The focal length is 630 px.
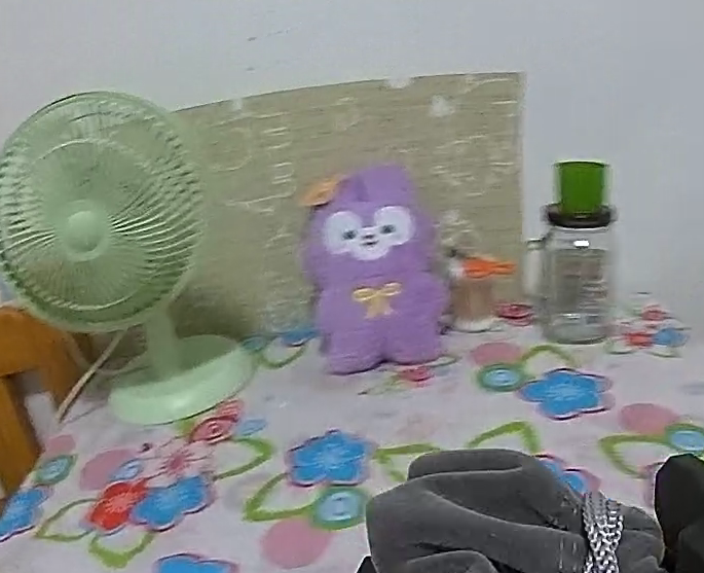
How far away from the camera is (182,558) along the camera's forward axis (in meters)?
0.413

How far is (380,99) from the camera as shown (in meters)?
0.697

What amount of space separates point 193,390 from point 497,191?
0.404 meters

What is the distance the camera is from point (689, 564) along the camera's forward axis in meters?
0.077

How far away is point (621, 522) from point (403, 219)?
57.9cm

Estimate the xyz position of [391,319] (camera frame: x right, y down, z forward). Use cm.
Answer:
(3.9, 3.3, 62.5)

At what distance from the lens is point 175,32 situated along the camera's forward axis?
67.1 cm

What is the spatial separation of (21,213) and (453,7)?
0.484 m

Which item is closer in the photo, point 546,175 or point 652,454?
point 652,454

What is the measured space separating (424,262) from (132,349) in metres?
0.395

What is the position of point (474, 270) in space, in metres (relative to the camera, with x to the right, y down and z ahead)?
(0.127, -0.018, 0.657)

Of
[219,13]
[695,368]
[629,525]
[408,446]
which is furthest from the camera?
[219,13]

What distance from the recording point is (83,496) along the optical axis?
50.6cm

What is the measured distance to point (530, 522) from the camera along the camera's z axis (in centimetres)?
10.0

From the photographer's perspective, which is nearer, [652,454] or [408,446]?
[652,454]

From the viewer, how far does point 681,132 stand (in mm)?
691

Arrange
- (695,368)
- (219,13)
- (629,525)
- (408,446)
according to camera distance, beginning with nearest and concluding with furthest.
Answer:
(629,525) → (408,446) → (695,368) → (219,13)

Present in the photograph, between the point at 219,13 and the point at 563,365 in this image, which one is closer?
the point at 563,365

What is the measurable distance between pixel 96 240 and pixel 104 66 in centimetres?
29.4

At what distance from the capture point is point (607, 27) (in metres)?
0.657

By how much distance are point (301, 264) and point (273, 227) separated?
0.184 ft

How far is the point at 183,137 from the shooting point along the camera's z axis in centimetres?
51.6

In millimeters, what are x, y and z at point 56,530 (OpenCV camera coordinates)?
(-262, 183, 466)
